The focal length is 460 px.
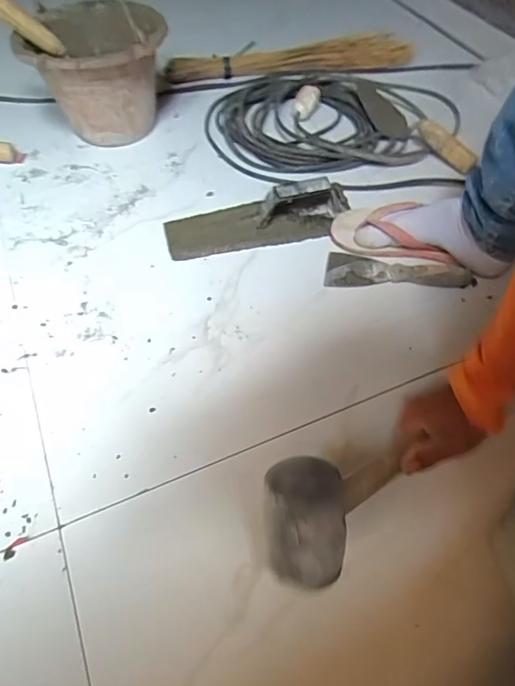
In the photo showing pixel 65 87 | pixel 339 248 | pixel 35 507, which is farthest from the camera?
pixel 65 87

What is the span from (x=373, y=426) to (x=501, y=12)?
1.415m

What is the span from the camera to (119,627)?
40.7 cm

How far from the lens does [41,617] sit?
0.429 meters

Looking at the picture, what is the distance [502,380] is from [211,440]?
310 millimetres

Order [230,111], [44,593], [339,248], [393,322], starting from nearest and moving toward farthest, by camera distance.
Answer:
[44,593] → [393,322] → [339,248] → [230,111]

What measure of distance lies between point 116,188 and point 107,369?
0.396 metres

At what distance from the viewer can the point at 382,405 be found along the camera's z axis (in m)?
0.547

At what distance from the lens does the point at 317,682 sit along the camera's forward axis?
378 millimetres

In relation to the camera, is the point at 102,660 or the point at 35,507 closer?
the point at 102,660

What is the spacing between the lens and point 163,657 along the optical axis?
39.1 cm

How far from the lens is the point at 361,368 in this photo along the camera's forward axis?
1.943 ft

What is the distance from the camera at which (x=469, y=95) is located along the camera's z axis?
107.0 cm

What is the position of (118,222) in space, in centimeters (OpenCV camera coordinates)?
(-22.7, -19.5, 78.6)

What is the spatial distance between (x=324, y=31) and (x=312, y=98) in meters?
1.081

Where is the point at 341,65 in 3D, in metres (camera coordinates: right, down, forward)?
(0.197, -0.636, 1.110)

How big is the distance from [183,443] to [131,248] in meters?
0.358

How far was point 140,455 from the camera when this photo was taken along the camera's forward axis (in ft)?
1.708

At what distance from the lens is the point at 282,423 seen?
537 millimetres

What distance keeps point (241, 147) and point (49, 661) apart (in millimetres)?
832

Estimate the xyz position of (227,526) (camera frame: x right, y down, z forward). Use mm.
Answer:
(-30, 193, 469)

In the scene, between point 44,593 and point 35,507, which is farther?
point 35,507
